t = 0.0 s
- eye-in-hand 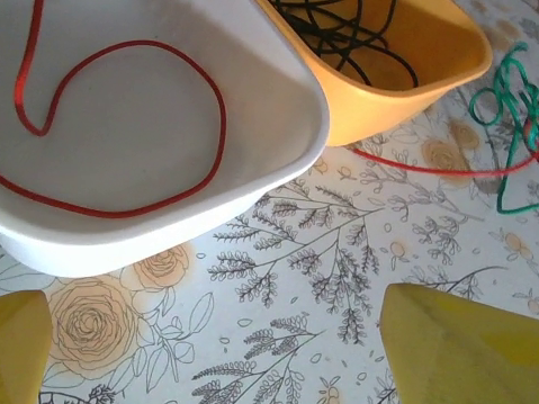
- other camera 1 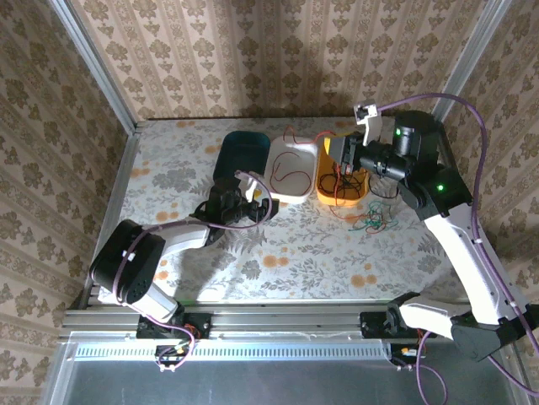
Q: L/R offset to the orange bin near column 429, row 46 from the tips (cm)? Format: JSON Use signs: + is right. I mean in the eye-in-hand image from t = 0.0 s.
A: {"right_cm": 16.2}
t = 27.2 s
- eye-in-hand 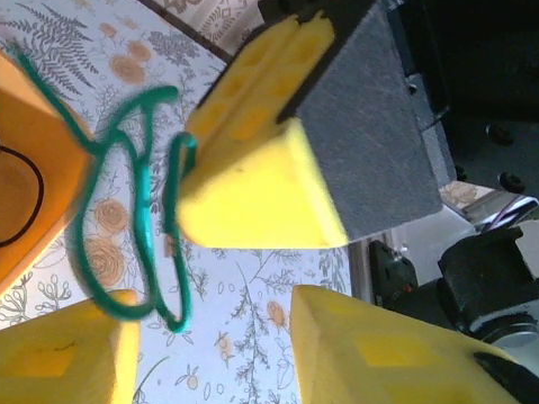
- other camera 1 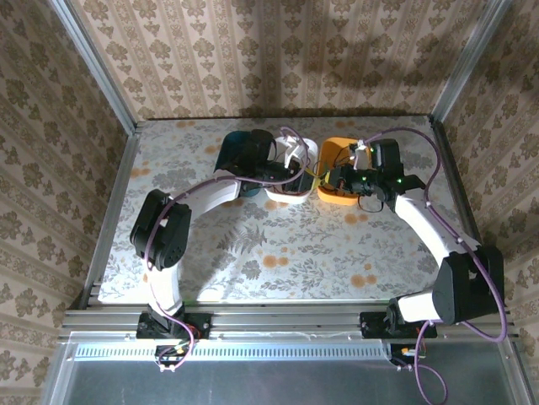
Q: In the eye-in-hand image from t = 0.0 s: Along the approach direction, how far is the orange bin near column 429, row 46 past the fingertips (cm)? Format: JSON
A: {"answer_cm": 25.6}
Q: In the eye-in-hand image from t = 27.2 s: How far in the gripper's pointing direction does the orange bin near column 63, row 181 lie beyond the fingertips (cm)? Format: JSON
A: {"answer_cm": 18.7}
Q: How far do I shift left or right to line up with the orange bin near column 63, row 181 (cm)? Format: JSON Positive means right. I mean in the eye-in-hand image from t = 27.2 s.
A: {"right_cm": -10.0}
